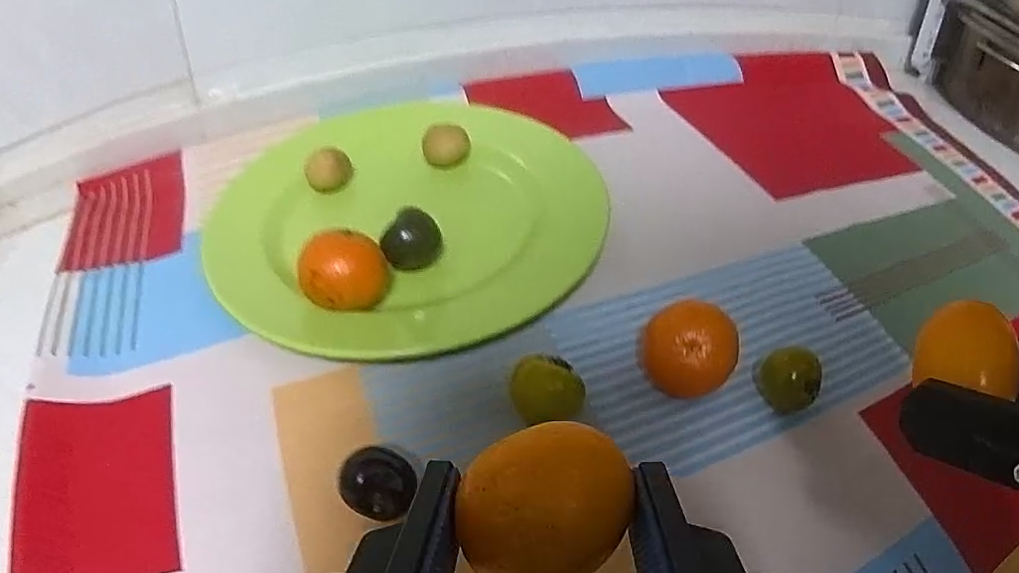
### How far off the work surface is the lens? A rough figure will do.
204 mm.

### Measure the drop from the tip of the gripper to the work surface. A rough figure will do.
85 mm.

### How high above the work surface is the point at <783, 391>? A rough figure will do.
16 mm.

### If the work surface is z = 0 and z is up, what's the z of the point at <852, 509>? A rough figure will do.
0 mm.

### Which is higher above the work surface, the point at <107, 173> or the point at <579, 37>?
The point at <579, 37>.

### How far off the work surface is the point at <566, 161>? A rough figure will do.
18 mm.

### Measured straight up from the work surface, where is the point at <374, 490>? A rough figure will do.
19 mm.

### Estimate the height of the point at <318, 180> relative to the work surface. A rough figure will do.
16 mm.

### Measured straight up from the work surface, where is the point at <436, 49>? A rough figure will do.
42 mm.

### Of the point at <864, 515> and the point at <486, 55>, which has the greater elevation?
The point at <486, 55>.

